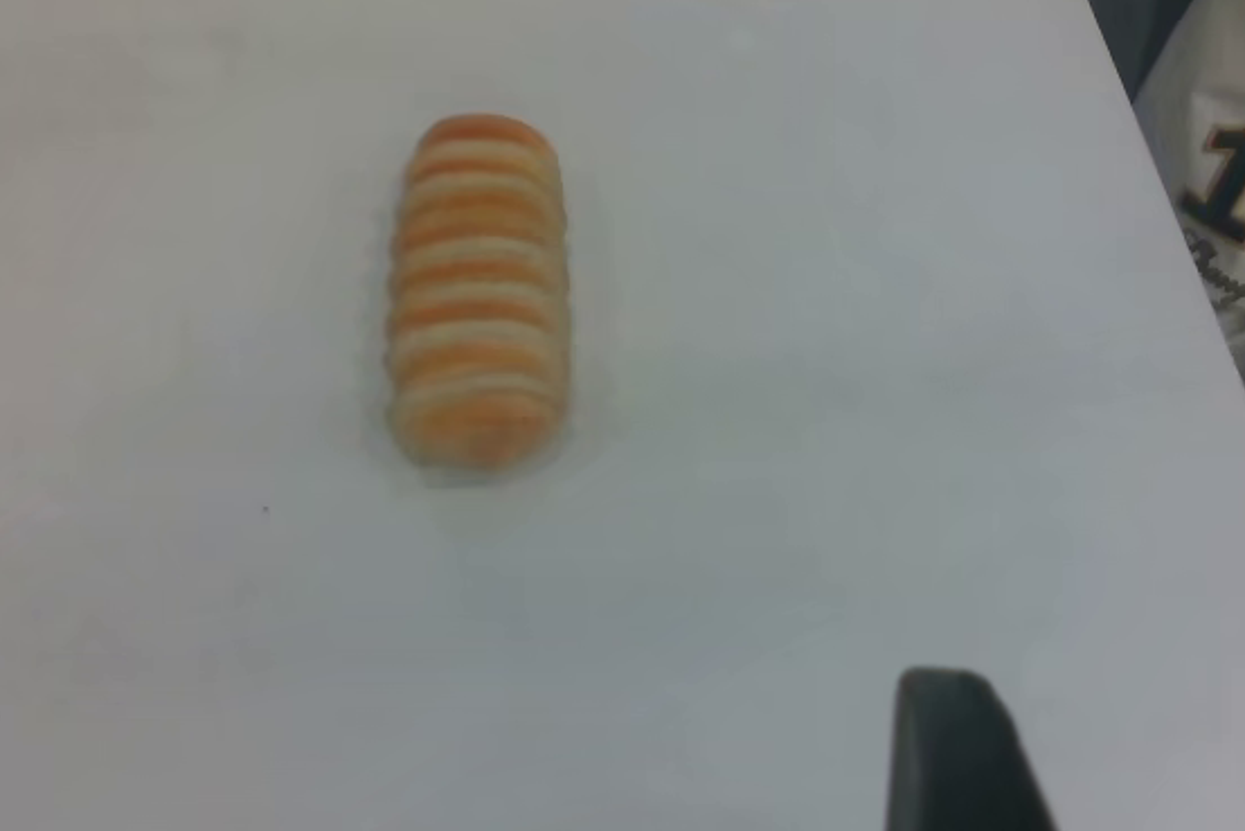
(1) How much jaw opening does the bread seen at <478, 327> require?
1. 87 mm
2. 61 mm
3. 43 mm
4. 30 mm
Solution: 2
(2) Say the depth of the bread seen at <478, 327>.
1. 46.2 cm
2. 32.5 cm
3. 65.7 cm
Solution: 1
